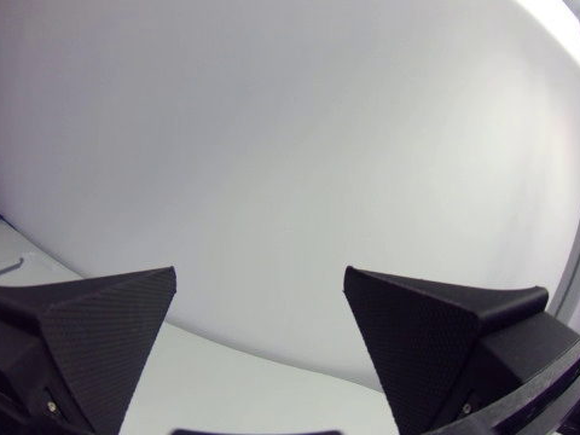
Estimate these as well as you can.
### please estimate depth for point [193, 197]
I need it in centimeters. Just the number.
54.5

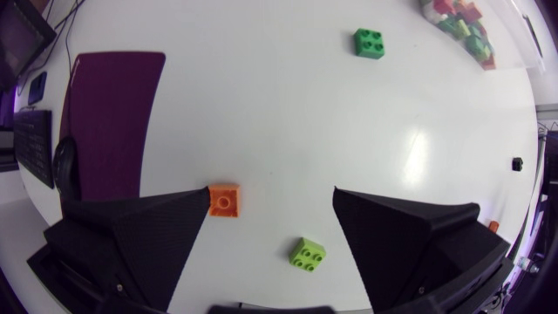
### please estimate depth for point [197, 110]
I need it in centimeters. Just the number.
21.2

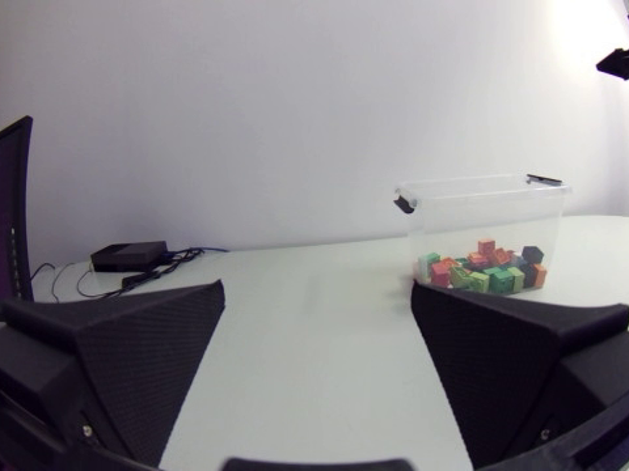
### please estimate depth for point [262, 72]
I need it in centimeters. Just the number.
69.7

